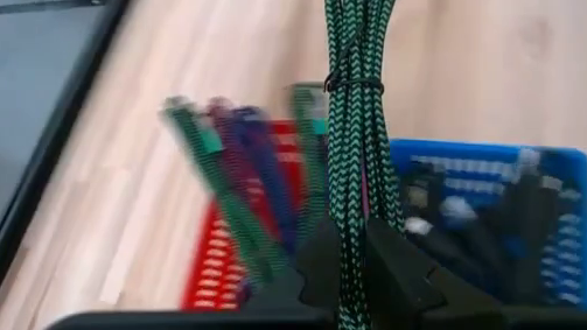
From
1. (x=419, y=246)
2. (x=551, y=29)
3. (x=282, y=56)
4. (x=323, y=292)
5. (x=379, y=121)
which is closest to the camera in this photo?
(x=323, y=292)

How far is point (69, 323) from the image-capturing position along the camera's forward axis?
3.6 centimetres

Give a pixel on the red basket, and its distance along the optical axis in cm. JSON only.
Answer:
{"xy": [212, 265], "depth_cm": 26.9}

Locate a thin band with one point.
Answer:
(353, 84)

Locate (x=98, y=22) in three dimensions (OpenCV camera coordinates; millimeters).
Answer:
(-242, -177, 488)

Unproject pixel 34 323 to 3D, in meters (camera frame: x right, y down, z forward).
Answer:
(-0.244, 0.150, 0.367)

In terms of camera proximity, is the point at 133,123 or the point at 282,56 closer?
the point at 282,56

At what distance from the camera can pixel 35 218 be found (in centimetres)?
42.1

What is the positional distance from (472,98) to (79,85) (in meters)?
0.432

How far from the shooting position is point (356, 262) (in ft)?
0.324

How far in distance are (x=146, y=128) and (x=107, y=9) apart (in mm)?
199

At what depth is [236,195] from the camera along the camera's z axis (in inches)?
9.69

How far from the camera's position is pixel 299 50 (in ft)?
1.197

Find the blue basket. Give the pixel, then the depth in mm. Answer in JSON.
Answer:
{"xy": [554, 209], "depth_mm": 178}

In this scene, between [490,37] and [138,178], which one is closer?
[490,37]

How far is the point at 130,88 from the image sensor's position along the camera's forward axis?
1.449ft

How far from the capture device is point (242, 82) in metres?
0.378

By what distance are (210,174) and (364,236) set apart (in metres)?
0.170

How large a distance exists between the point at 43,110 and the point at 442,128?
226.6cm

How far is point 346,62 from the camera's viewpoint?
118 mm
